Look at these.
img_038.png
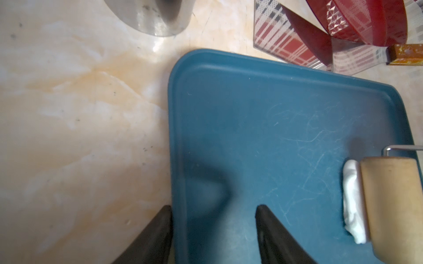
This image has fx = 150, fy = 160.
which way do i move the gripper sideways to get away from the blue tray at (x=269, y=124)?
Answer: left
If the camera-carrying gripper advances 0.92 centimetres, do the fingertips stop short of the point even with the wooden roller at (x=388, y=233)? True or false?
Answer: true
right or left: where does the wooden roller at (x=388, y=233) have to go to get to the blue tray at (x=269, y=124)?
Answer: left
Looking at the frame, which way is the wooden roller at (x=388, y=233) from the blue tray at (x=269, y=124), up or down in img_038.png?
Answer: down
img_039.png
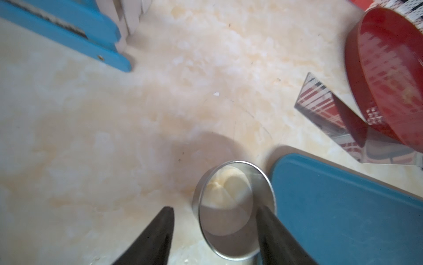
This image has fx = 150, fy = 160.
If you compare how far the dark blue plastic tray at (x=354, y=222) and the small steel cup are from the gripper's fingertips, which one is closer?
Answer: the small steel cup
